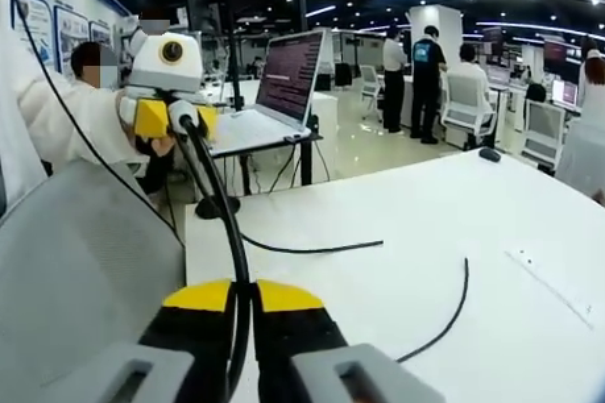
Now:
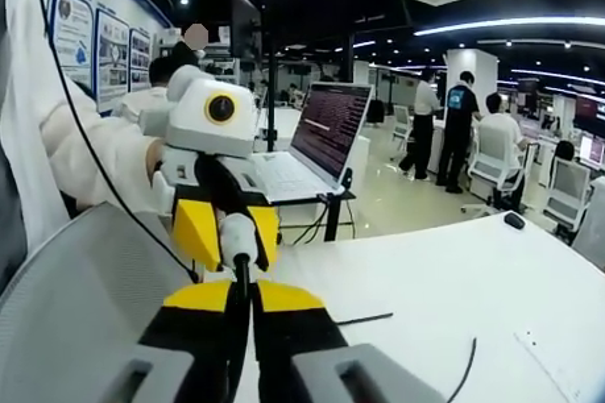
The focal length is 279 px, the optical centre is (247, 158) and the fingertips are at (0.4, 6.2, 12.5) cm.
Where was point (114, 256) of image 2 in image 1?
[91, 211]
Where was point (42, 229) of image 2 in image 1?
[21, 186]
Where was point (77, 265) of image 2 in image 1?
[55, 218]
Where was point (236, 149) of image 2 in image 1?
[190, 85]
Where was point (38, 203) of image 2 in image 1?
[17, 162]
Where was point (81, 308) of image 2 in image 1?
[61, 260]
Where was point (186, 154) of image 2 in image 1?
[145, 90]
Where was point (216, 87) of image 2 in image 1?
[167, 36]
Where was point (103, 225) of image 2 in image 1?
[79, 182]
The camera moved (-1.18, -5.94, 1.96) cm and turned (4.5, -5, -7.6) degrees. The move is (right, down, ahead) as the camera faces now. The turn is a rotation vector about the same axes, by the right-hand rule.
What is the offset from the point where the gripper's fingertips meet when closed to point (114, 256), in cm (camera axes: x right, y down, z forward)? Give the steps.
Same point in image 1: (91, 211)
Lens distortion: too large to triangulate
Depth ~ 31.0 cm
Right of the camera ~ -17.0 cm
Down from the camera ~ 12.5 cm
From the fingertips = (right, down, depth) - fingertips = (-17.0, 12.5, 31.0) - (0.4, 6.2, 12.5) = (-17.4, 6.3, 18.5) cm
If I closed now, would that point be between the fingertips? no
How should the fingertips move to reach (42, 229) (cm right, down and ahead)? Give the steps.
Same point in image 1: (21, 186)
Lens distortion: too large to triangulate
Depth ~ 23.8 cm
Right of the camera ~ -22.5 cm
Down from the camera ~ 7.9 cm
From the fingertips = (right, down, depth) - fingertips = (-22.5, 7.9, 23.8) - (0.4, 6.2, 12.5) = (-22.9, 1.7, 11.3) cm
If I closed now, would that point be between the fingertips? no
